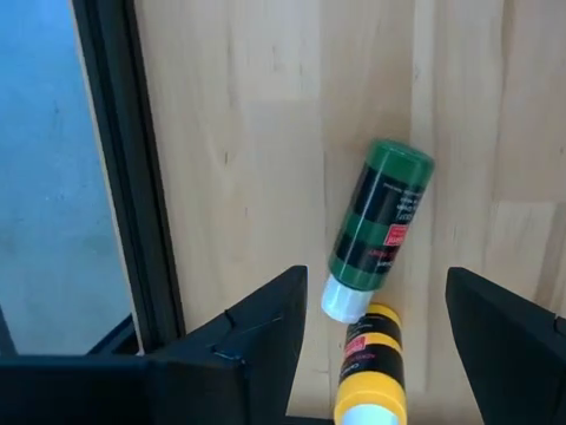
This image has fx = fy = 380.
- Would a gripper starting at the left edge of the image have more or less risk of hitting the yellow bottle at (369,372) than one at the right edge?
- less
- For a person standing where the camera is and facing the same way, which hand, left or right, is nearer to the green bottle at (375,224)?
- right
